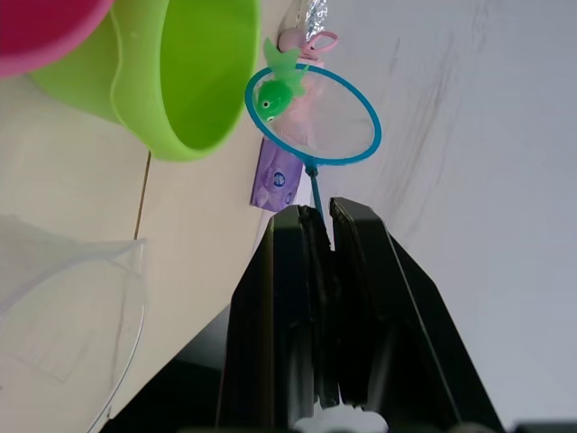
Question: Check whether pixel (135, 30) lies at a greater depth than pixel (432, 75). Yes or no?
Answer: no

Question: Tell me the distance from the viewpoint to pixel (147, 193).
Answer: 0.271m

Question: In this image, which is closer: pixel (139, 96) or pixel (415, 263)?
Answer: pixel (415, 263)

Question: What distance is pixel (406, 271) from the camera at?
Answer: 0.066m

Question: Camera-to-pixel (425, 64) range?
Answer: 0.576m

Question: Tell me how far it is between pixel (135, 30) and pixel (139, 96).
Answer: 0.024m

